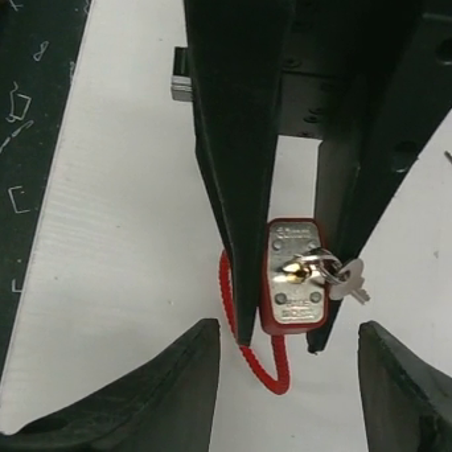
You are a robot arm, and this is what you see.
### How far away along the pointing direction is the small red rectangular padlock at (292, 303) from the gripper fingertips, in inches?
0.3 inches or so.

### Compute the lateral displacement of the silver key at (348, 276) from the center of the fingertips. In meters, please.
Approximately 0.018 meters right.

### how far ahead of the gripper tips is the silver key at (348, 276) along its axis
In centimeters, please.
1.7 centimeters along the approach axis.

